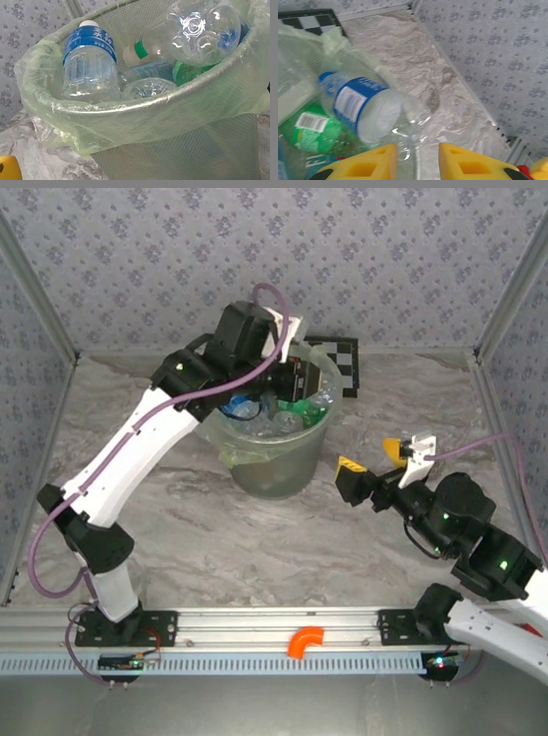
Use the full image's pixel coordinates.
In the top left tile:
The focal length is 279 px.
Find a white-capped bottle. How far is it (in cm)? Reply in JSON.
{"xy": [90, 62], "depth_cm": 29.2}
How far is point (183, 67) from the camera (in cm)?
32.5
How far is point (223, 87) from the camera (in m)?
0.23
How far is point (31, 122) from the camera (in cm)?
73.1
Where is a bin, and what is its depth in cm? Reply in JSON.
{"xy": [167, 176], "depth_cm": 28.4}
